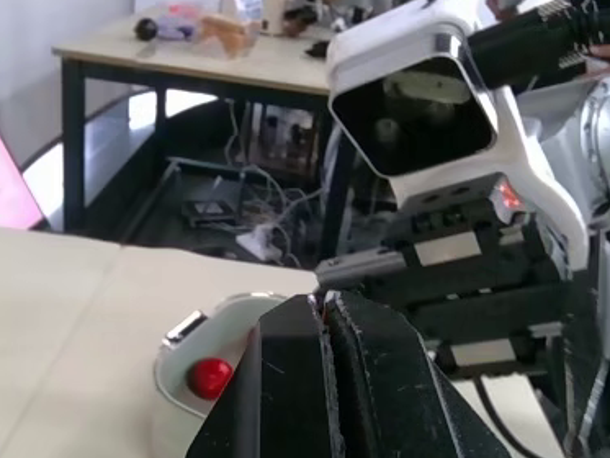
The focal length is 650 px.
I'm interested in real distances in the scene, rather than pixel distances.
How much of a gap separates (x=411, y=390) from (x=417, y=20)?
146 millimetres

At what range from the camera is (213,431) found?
6.5 cm

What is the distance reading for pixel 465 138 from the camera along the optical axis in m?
0.201

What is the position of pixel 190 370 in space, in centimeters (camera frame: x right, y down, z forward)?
(-7.5, 9.2, 41.1)

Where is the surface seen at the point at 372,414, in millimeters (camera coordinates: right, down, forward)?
(7, 19, 65)

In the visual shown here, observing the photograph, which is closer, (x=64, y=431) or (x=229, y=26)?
(x=64, y=431)

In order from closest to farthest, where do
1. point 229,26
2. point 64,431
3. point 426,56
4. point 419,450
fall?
point 419,450 → point 426,56 → point 64,431 → point 229,26

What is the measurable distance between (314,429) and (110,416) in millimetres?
407

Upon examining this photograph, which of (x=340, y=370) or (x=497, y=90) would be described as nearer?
(x=340, y=370)

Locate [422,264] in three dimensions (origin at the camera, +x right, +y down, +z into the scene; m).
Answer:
(0.037, 0.011, 0.206)

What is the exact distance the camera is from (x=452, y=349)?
0.212 m

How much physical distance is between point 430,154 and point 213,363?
0.256 meters

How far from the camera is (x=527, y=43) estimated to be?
185 millimetres

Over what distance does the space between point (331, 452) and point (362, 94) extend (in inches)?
5.88

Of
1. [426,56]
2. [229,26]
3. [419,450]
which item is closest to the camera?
[419,450]

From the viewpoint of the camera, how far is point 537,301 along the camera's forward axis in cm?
20.2

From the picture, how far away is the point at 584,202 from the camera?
0.298 meters

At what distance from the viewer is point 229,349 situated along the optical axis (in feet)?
1.512

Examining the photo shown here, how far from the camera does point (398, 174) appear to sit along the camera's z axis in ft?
0.700

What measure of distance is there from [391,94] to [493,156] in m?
0.039

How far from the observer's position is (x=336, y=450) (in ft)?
0.203

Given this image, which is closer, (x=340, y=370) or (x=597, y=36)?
(x=340, y=370)
